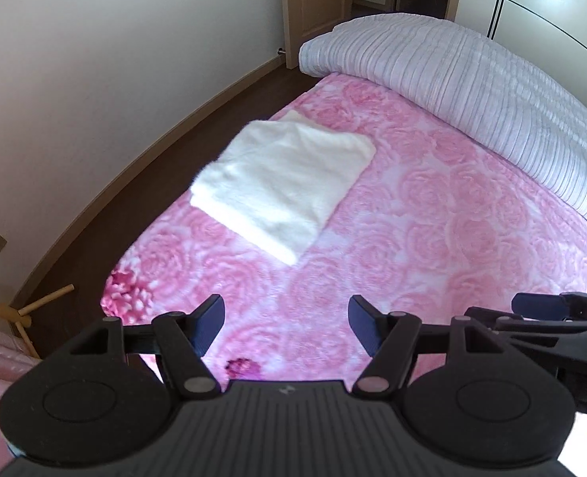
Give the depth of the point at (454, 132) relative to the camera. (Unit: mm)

692 millimeters

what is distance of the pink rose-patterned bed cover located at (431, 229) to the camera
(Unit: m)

0.546 meters

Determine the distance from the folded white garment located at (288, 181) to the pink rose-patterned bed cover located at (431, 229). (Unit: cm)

29.7 centimeters

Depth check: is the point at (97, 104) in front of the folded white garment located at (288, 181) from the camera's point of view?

no

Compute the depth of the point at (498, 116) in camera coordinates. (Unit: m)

0.596 meters

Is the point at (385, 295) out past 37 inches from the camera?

no

